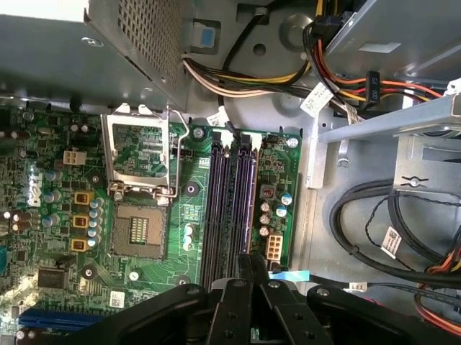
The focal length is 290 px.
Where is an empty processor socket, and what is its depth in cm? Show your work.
Location: (137, 231)
Endpoints: (112, 228), (164, 234)
Span in pixels = sqrt((164 - 112)^2 + (234 - 228)^2) = 52 px
True span ≈ 4.0 cm
Depth = focal length * true span / span in pixels = 290 * 4.0 / 52 = 22.3 cm
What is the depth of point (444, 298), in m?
0.182
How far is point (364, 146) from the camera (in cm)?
23.0
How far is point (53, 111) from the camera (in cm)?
21.8
